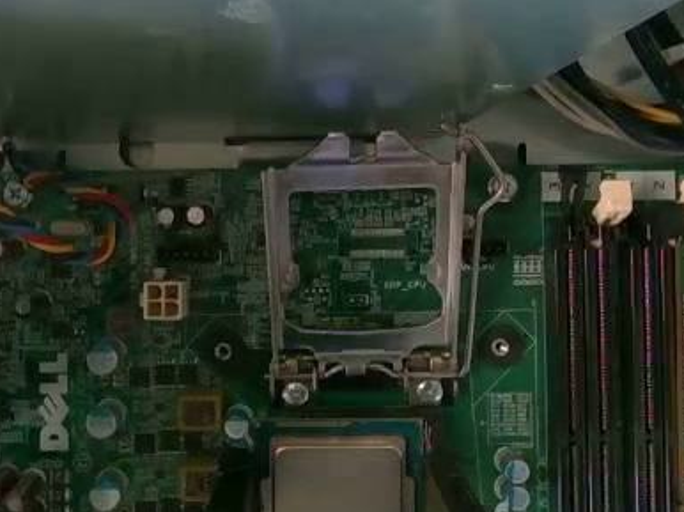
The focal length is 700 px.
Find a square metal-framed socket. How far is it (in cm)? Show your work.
Location: (411, 353)
Edge pixels: (267, 262), (460, 259)
Span in pixels = √((460 - 267)² + (262 - 259)²) = 193 px
True span ≈ 4.8 cm
Depth = focal length · true span / span in pixels = 700 · 4.8 / 193 = 17.4 cm
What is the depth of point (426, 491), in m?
0.14
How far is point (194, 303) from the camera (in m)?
0.19
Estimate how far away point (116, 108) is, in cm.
14.3
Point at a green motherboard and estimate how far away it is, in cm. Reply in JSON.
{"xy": [64, 383], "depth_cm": 19.2}
